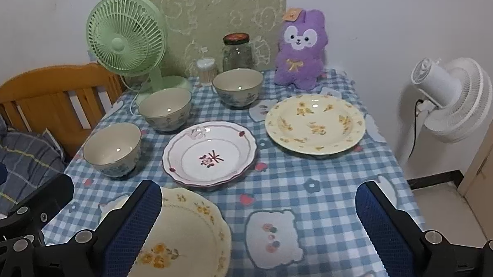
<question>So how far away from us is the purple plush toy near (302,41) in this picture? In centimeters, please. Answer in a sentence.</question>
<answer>From the viewpoint of this photo, the purple plush toy near (302,41) is 63.9 centimeters away.</answer>
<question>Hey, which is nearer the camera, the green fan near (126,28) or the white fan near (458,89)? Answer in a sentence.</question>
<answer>Of the green fan near (126,28) and the white fan near (458,89), the camera is closer to the green fan.</answer>
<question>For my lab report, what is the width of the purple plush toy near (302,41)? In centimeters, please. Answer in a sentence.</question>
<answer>The purple plush toy near (302,41) has a width of 11.9 centimeters.</answer>
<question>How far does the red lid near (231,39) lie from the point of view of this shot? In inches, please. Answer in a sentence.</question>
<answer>From where the picture was taken, the red lid near (231,39) is about 25.7 inches away.</answer>
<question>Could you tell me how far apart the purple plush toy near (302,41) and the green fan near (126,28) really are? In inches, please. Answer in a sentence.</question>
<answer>The estimated distance from the green fan near (126,28) to the purple plush toy near (302,41) is 17.1 inches.</answer>
